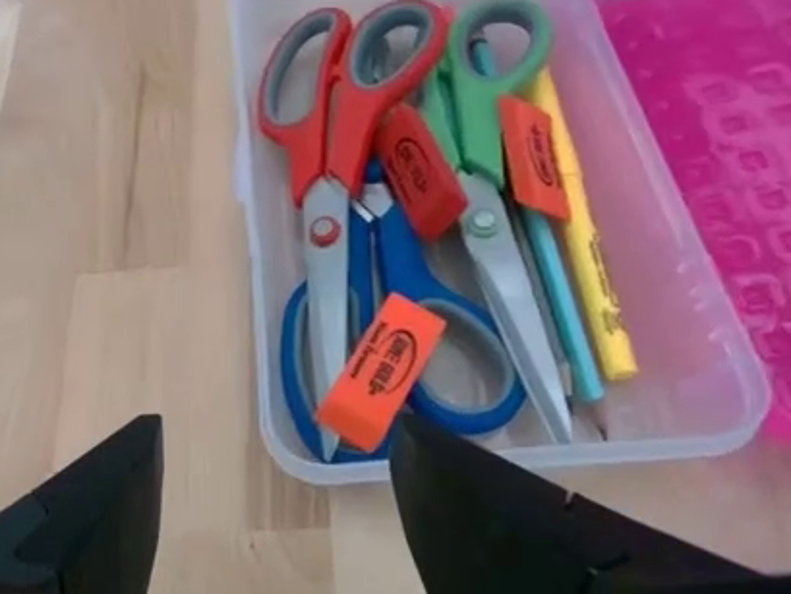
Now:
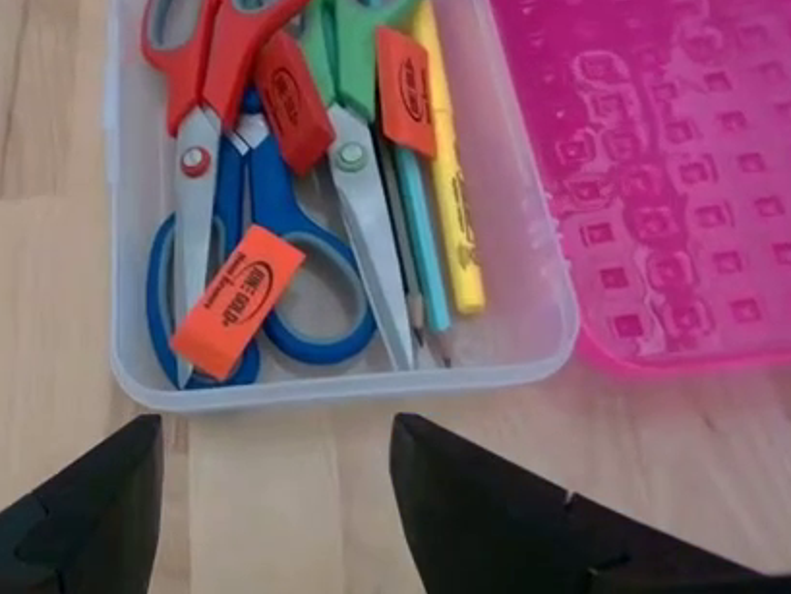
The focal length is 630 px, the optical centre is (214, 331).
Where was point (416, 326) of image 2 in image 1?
[568, 394]
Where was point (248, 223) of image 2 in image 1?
[380, 290]
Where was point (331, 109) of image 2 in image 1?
[459, 176]
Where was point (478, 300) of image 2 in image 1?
[630, 367]
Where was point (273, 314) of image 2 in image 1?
[417, 383]
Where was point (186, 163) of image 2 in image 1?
[316, 233]
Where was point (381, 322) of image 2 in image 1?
[533, 391]
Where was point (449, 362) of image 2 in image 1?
[605, 433]
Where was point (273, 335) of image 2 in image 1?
[417, 405]
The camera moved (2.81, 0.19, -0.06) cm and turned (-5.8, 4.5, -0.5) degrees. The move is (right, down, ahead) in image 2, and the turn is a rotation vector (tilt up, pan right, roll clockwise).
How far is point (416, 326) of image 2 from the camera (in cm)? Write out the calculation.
Match in image 1: (568, 394)
Lens distortion: small
Without the rotation = (568, 394) rotated by (5.8, -4.5, 0.5) degrees = (504, 332)
Parallax in x = 504 - 416 = 88 px
Pixels from centre = 504 - 214 = 290 px
Depth = (focal length * move right - pixels from centre * move ahead) / parallax = (630 * 2.81 - 290 * (-0.06)) / 88 = (1770.3 - (-17.4)) / 88 = 1787.7 / 88 = 20.3 cm
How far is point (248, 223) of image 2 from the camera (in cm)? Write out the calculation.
Match in image 1: (380, 290)
Lens distortion: small
Without the rotation = (380, 290) rotated by (5.8, -4.5, 0.5) degrees = (330, 228)
Parallax in x = 330 - 248 = 82 px
Pixels from centre = 330 - 214 = 116 px
Depth = (focal length * move right - pixels from centre * move ahead) / parallax = (630 * 2.81 - 116 * (-0.06)) / 82 = (1770.3 - (-6.96)) / 82 = 1777.26 / 82 = 21.7 cm
